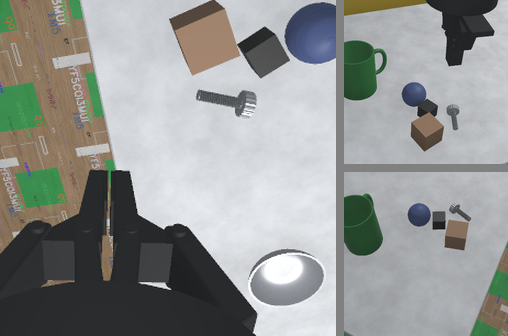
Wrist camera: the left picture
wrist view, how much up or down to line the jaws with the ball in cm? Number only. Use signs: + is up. 1.4
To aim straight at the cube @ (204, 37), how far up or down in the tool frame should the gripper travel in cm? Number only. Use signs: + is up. 1.0
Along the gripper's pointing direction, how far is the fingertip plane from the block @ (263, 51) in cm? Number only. 24.0
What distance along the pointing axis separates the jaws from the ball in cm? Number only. 21.8
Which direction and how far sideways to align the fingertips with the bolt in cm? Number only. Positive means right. 13.3
